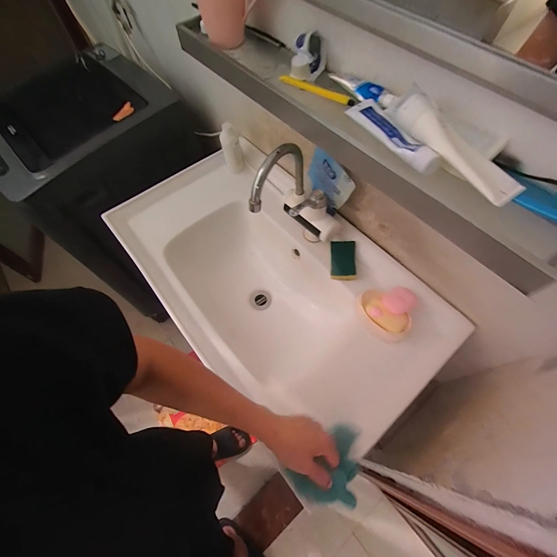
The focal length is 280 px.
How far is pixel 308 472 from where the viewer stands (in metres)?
0.40

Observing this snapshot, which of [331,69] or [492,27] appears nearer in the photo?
[331,69]

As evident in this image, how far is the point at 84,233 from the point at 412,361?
888mm

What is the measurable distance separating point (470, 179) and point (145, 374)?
47.0 centimetres

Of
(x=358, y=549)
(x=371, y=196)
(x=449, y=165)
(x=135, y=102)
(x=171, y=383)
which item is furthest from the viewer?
(x=358, y=549)

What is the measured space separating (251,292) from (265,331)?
128 millimetres

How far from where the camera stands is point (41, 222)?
752 millimetres

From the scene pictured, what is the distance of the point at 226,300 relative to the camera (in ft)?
2.68

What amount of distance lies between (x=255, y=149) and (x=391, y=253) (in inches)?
20.01

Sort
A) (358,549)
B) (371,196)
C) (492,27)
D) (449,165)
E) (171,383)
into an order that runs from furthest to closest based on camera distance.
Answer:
(492,27) > (358,549) > (371,196) > (171,383) > (449,165)

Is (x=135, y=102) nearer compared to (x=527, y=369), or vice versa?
(x=527, y=369)

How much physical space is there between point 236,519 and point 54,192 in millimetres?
1228

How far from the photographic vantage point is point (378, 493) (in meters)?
1.04

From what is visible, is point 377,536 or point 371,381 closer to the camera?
point 371,381

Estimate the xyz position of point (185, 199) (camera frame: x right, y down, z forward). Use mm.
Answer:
(-275, -232, 830)

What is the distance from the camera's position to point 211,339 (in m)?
0.58

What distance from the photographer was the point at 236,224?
0.80 metres

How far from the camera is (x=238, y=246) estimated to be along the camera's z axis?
0.82m

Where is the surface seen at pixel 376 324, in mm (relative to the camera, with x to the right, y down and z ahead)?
(201, 95, 578)

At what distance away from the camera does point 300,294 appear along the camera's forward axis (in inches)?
29.11

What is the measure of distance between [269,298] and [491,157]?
1.875 ft

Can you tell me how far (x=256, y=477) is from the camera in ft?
3.68

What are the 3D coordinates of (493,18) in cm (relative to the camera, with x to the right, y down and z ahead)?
(96.9, -117.3, 127.0)
